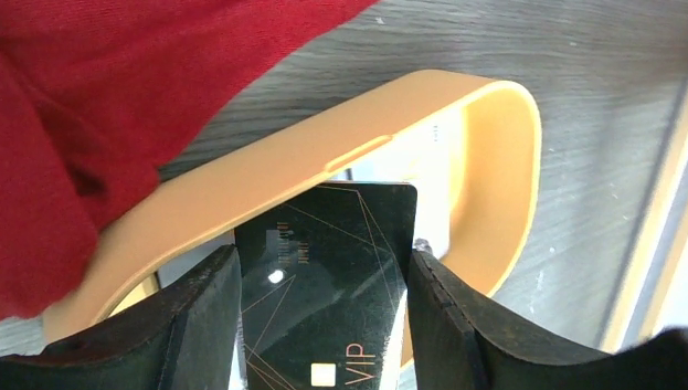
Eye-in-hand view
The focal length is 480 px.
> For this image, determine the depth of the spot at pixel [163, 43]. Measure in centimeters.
12.2 centimeters or so.
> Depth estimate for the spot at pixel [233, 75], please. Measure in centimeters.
Estimated at 13.6 centimeters.
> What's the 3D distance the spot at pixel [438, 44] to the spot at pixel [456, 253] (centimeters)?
I'd say 10.0 centimeters.
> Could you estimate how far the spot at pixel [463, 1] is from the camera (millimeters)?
Estimated at 205 millimeters.
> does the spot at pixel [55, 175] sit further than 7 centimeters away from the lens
Yep.
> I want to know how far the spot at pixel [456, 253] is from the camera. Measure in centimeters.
It's roughly 23.7 centimeters from the lens.
